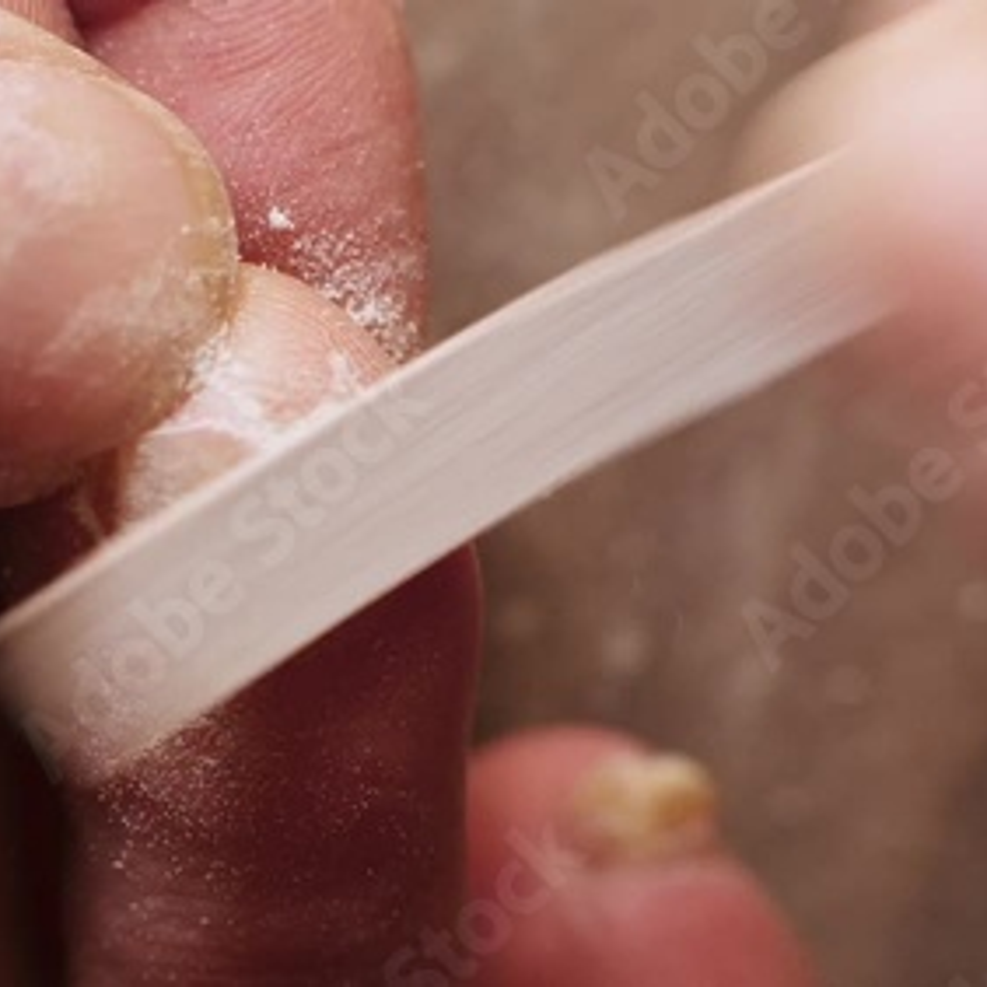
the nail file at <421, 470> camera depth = 12.6 cm
